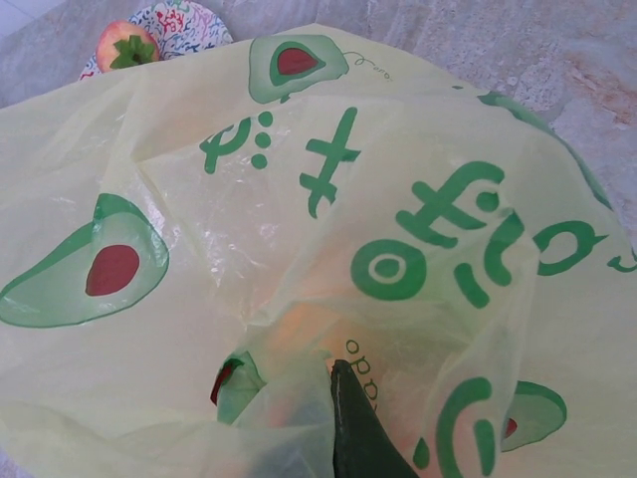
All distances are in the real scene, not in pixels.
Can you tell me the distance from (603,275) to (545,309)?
0.035m

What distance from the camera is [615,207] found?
0.209m

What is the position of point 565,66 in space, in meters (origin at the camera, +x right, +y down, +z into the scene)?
(0.146, -0.104, 0.231)

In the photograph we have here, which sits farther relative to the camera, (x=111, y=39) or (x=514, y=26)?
(x=111, y=39)

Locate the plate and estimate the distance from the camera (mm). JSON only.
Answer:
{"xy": [189, 18], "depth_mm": 374}

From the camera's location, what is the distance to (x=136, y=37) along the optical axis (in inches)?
13.64

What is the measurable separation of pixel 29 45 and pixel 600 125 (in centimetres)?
66.8

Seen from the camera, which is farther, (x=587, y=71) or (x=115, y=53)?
(x=115, y=53)

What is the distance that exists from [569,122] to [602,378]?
142mm

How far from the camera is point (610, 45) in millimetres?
223

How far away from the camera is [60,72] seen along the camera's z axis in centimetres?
48.1

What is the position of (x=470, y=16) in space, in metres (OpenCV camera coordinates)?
(0.101, -0.152, 0.262)

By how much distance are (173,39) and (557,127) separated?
0.353 metres

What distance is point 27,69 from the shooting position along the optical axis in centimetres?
51.9

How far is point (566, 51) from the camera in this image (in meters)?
0.232

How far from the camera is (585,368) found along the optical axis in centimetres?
20.0

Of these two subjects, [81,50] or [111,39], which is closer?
[111,39]

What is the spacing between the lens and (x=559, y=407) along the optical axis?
20.0 centimetres
